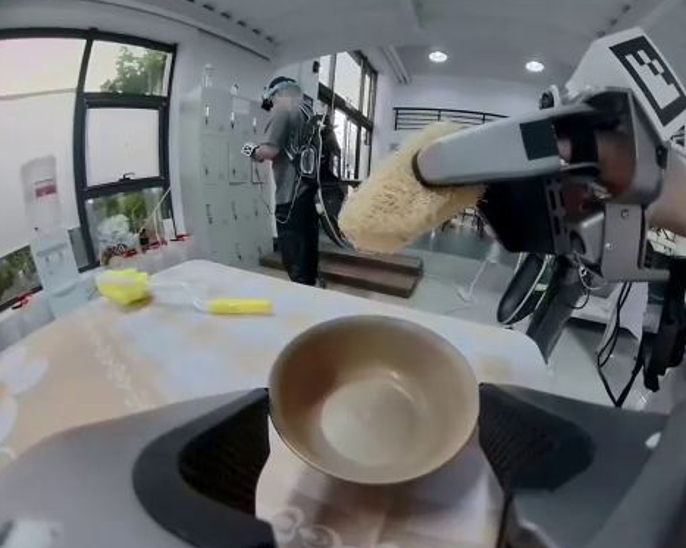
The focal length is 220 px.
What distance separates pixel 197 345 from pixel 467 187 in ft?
0.850

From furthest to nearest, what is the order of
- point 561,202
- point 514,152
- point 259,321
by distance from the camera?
point 259,321 > point 561,202 > point 514,152

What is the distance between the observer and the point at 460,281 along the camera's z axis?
2.329 meters

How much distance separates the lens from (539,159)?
7.6cm

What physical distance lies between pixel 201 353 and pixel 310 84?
15.033 feet

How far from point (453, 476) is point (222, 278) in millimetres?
376

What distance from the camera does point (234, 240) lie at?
229.9cm

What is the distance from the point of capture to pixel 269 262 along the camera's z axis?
2.628 m

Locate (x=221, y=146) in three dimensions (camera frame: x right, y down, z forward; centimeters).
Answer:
(-120.2, -122.5, 187.6)

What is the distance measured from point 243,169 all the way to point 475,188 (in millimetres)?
2584

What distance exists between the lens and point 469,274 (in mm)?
2489

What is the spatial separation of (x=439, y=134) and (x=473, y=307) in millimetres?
2110

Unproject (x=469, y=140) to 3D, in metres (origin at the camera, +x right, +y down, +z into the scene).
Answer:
(0.062, -0.070, 0.092)

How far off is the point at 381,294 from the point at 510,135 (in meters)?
2.055

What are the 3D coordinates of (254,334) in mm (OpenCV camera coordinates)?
(-90, 60, 216)

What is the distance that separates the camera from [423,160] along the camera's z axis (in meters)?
0.110

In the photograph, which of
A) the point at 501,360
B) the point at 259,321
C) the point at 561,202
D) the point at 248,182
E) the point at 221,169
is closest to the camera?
the point at 561,202

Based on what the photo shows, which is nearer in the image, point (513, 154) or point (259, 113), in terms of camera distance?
point (513, 154)

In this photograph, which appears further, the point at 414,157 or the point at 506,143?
the point at 414,157

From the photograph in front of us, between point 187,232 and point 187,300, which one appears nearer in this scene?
point 187,300

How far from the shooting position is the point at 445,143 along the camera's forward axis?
0.324ft

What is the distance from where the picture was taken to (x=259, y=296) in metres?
0.290

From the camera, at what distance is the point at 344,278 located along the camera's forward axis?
90.04 inches
